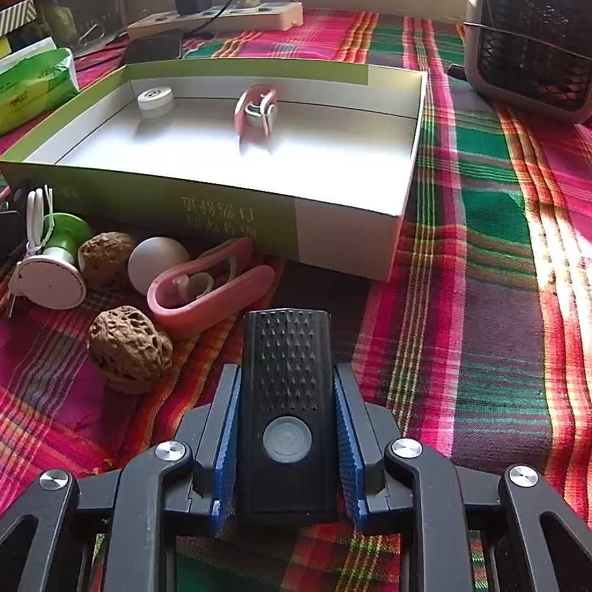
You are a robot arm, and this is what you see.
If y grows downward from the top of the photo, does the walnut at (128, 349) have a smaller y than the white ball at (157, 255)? no
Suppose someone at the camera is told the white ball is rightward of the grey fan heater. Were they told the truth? no
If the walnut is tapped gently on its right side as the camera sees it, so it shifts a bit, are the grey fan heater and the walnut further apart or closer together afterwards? further apart
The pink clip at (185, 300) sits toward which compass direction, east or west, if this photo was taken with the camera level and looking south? east
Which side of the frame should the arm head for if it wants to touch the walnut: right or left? left
